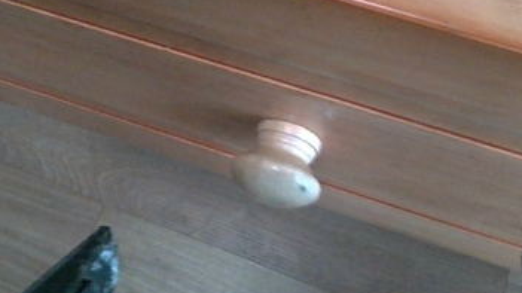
the drawer at [387, 159] camera distance:
16.0 centimetres
the round pale knob at [275, 174] span across:
2.0 centimetres
